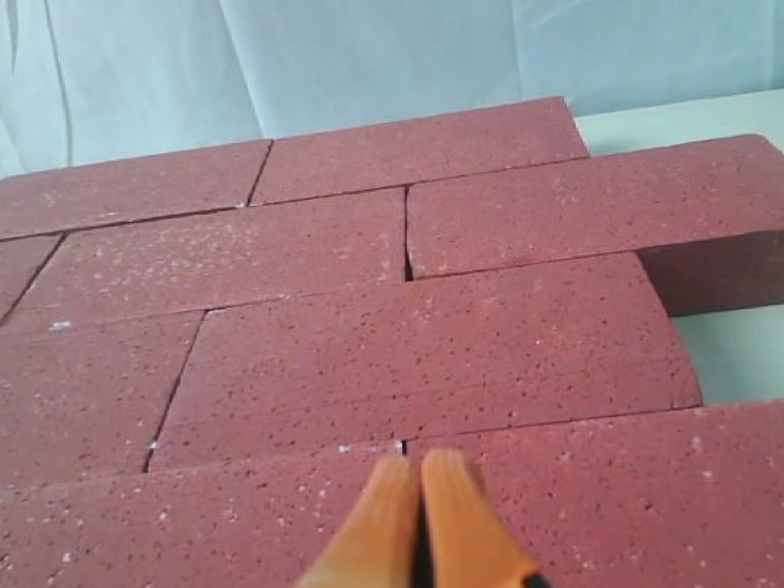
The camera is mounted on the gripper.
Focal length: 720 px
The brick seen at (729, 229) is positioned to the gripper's right.
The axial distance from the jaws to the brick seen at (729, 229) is 278 millimetres.
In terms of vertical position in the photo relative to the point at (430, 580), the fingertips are further up.
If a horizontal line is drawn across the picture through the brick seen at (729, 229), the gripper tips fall below it.
